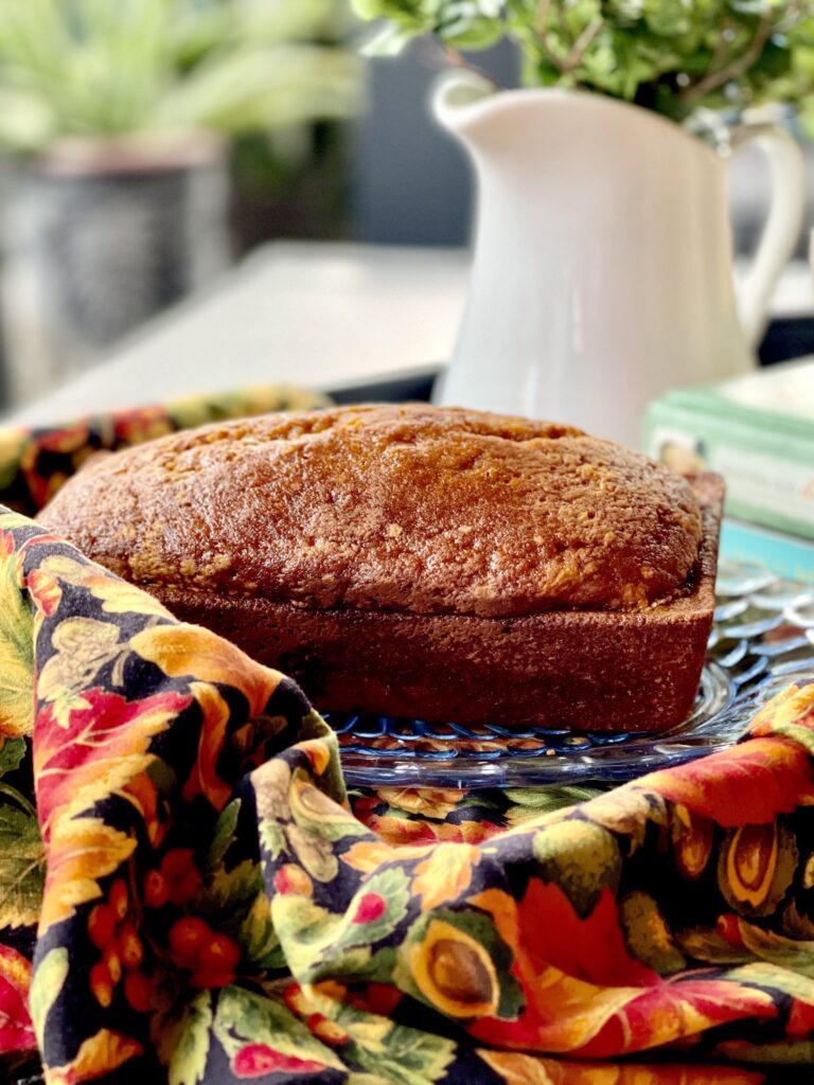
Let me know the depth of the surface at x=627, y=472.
Approx. 24.8 inches
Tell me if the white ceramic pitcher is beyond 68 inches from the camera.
No
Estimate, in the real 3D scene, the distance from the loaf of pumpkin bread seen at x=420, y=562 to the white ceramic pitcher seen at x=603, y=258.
Approx. 10.1 inches
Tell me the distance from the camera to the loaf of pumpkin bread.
Approx. 23.3 inches
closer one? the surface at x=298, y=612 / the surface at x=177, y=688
The surface at x=177, y=688
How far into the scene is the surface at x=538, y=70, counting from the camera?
Approx. 31.8 inches
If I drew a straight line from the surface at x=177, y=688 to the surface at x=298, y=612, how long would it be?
Approx. 4.3 inches
